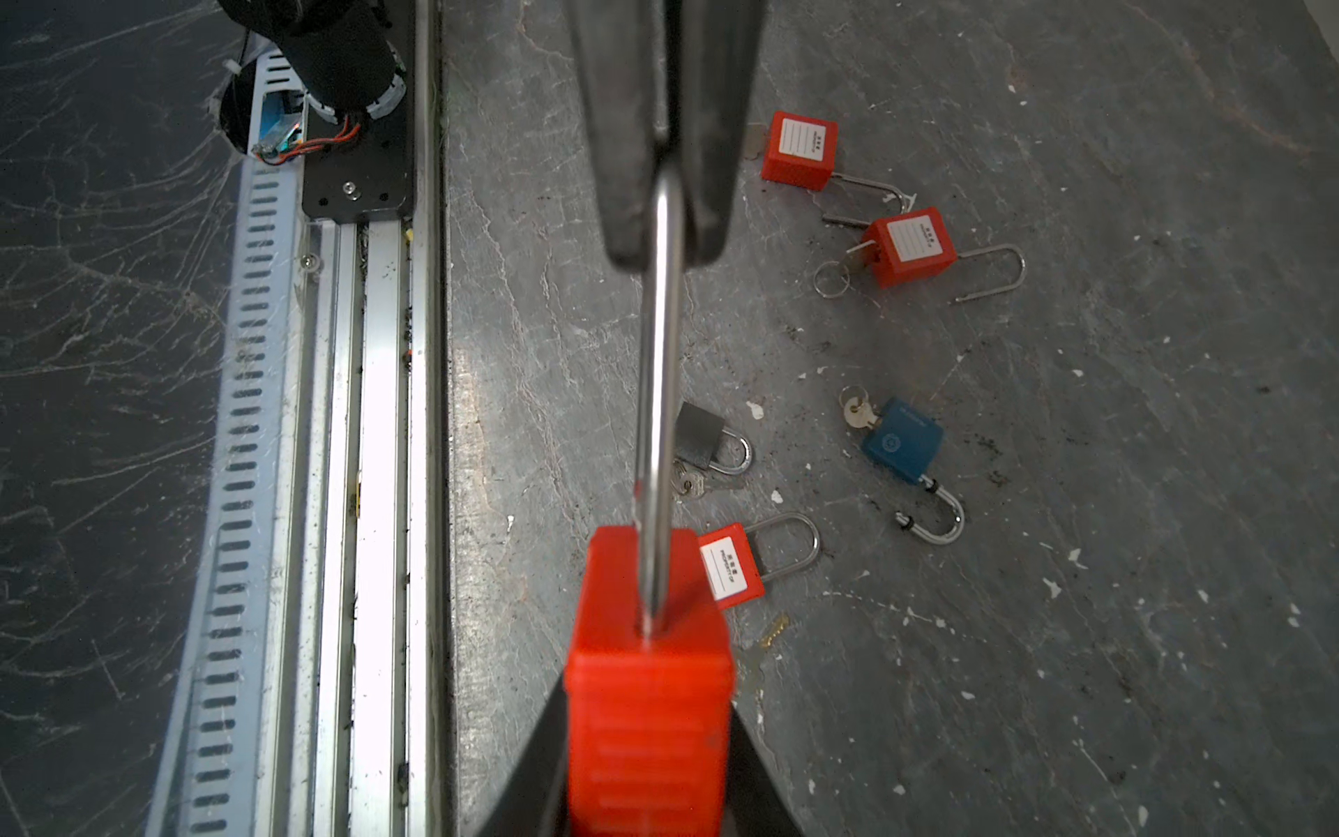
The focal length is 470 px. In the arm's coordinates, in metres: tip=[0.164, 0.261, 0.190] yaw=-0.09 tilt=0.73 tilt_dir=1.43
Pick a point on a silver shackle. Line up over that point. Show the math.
Silver shackle: pixel (661, 363)
Spot straight below the gripper: (635, 687)
Gap right in the image ≈ 0.001 m
Gap up in the image ≈ 0.044 m
Image right, in the arm's axes = (cos(yaw), sin(yaw)) = (cos(-0.09), sin(-0.09)) = (0.996, -0.090)
Image up, in the arm's axes = (-sin(yaw), cos(yaw)) = (0.090, 0.996)
Move = gap right × image right + gap up × image up = 0.001 × (0.996, -0.090) + 0.044 × (0.090, 0.996) = (0.005, 0.044) m
New position = tip + move = (0.164, 0.261) + (0.005, 0.044) = (0.169, 0.305) m
Length of the move = √(0.005² + 0.044²) = 0.044 m
Lined up to begin with (within 0.02 m)? 0.044 ≥ 0.02, so no
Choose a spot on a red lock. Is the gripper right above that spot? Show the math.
Red lock: pixel (649, 696)
Spot straight below the gripper: (635, 687)
Gap right in the image ≈ 0.000 m
Gap up in the image ≈ 0.009 m
Image right, in the arm's axes = (cos(yaw), sin(yaw)) = (cos(-0.09), sin(-0.09)) = (0.996, -0.090)
Image up, in the arm's axes = (-sin(yaw), cos(yaw)) = (0.090, 0.996)
Move = gap right × image right + gap up × image up = 0.000 × (0.996, -0.090) + 0.009 × (0.090, 0.996) = (0.001, 0.009) m
New position = tip + move = (0.164, 0.261) + (0.001, 0.009) = (0.165, 0.270) m
Length of the move = √(0.001² + 0.009²) = 0.009 m
Lined up (within 0.02 m)? 0.009 < 0.02, so yes
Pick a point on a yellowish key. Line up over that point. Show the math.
Yellowish key: pixel (775, 628)
Spot straight below the gripper: (635, 687)
Gap right in the image ≈ 0.087 m
Gap up in the image ≈ -0.015 m, after correcting for the viewing angle (in raw pixels, the point is above the landing spot)
Image right, in the arm's axes = (cos(yaw), sin(yaw)) = (cos(-0.09), sin(-0.09)) = (0.996, -0.090)
Image up, in the arm's axes = (-sin(yaw), cos(yaw)) = (0.090, 0.996)
Move = gap right × image right + gap up × image up = 0.087 × (0.996, -0.090) + (-0.015) × (0.090, 0.996) = (0.085, -0.023) m
New position = tip + move = (0.164, 0.261) + (0.085, -0.023) = (0.249, 0.238) m
Length of the move = √(0.085² + (-0.023)²) = 0.088 m
Lined up to begin with (within 0.02 m)? 0.088 ≥ 0.02, so no
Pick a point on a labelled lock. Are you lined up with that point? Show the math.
Labelled lock: pixel (731, 572)
Spot straight below the gripper: (635, 687)
Gap right in the image ≈ 0.059 m
Gap up in the image ≈ 0.013 m
Image right, in the arm's axes = (cos(yaw), sin(yaw)) = (cos(-0.09), sin(-0.09)) = (0.996, -0.090)
Image up, in the arm's axes = (-sin(yaw), cos(yaw)) = (0.090, 0.996)
Move = gap right × image right + gap up × image up = 0.059 × (0.996, -0.090) + 0.013 × (0.090, 0.996) = (0.060, 0.008) m
New position = tip + move = (0.164, 0.261) + (0.060, 0.008) = (0.224, 0.269) m
Length of the move = √(0.060² + 0.008²) = 0.061 m
Lined up (within 0.02 m)? 0.061 ≥ 0.02, so no
